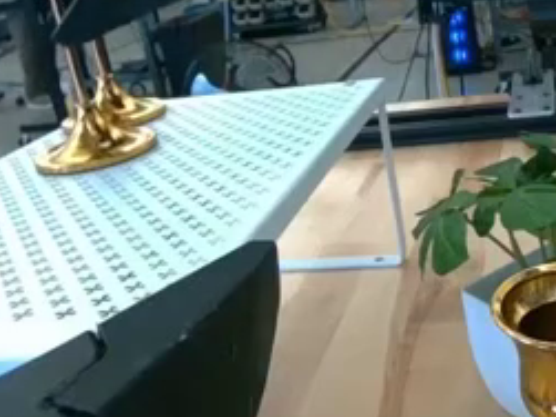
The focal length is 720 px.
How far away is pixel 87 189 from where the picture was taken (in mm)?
395

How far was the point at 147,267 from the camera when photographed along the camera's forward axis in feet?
0.961

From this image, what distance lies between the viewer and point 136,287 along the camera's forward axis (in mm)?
278

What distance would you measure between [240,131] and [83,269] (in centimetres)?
15.9

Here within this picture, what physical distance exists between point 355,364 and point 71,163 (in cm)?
20.2

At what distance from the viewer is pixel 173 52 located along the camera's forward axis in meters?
3.449

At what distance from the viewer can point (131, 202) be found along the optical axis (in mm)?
364

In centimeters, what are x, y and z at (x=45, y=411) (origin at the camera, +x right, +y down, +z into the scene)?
(-1.8, 1.6, 6.5)

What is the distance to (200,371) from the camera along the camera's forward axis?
0.271 feet

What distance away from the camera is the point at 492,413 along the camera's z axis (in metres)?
0.377

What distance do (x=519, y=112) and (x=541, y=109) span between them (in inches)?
0.97

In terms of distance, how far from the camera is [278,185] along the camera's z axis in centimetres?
34.1

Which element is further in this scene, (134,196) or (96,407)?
(134,196)

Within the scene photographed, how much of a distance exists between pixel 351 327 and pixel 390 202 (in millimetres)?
186

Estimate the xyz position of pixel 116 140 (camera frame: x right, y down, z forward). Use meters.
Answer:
(-0.093, -0.041, 0.453)

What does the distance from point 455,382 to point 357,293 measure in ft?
0.404

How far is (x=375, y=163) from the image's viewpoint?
2.378 feet

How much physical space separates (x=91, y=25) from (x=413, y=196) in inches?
13.77

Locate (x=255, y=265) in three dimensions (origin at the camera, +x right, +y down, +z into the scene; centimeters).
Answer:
(-0.2, 0.7, 9.9)
